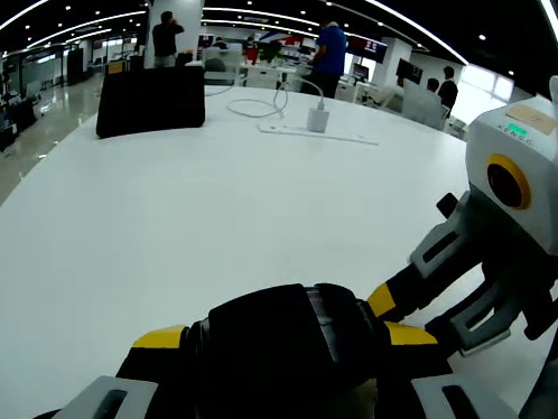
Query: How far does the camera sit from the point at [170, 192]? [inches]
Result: 10.0 inches.
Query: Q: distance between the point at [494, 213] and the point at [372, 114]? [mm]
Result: 939 millimetres.
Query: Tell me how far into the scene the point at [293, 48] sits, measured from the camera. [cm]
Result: 452.0 centimetres.
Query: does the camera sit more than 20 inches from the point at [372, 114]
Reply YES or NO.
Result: YES.
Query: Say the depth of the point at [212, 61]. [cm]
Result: 249.4 centimetres.
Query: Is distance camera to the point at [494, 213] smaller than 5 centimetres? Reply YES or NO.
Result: NO.
